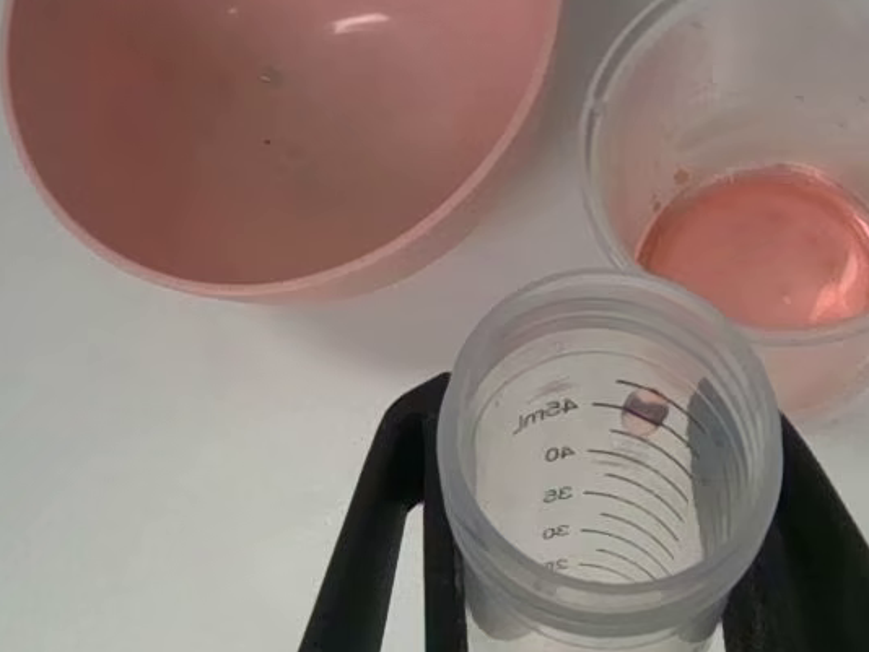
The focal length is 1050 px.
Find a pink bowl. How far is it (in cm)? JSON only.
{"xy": [283, 26], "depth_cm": 33.0}
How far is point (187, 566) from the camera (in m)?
0.33
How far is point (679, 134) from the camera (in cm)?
26.6
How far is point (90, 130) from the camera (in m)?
0.29
